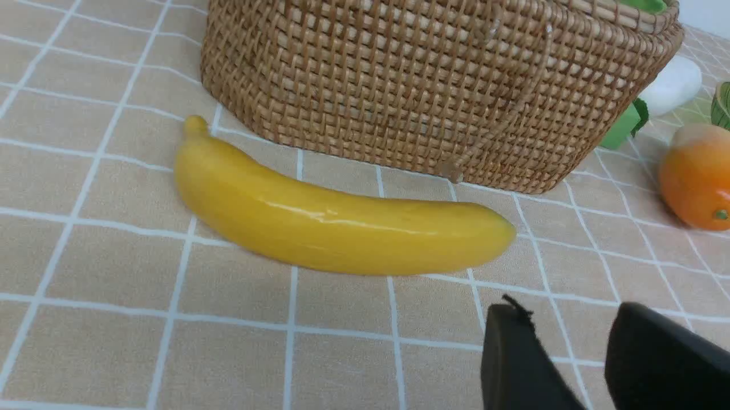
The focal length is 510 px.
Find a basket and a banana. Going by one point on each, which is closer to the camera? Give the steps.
Basket: pixel (472, 91), depth ≈ 24.5 cm
Banana: pixel (325, 229), depth ≈ 19.1 cm
Comparison: 19.1 < 24.5
Closer to the camera: banana
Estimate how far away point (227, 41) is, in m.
0.246
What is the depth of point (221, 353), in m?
0.174
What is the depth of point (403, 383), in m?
0.191
